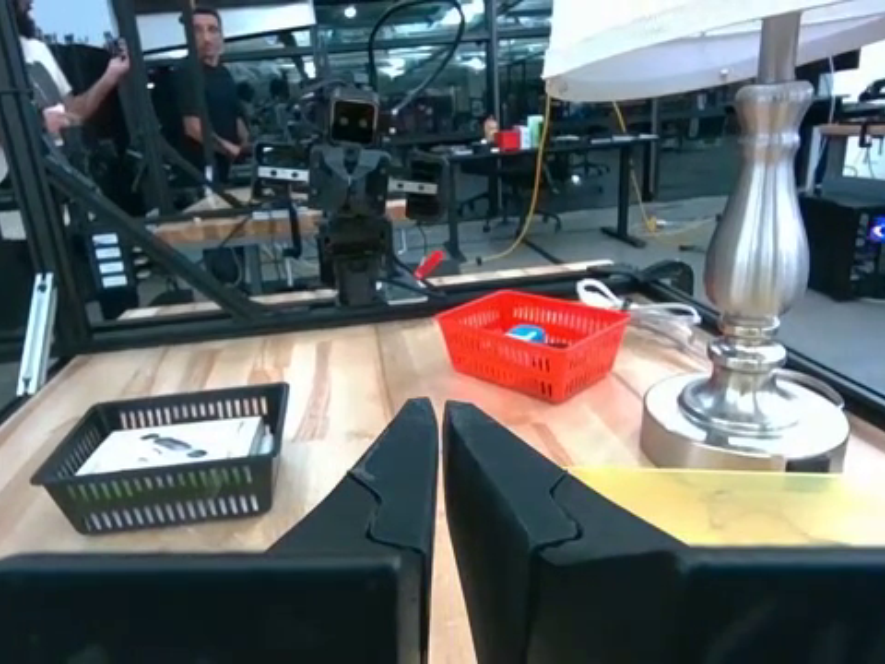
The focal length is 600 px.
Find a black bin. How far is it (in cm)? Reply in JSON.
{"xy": [196, 491], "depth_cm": 38.8}
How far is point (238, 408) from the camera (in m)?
0.476
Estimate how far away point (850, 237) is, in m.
3.040
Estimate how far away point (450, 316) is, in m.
0.600
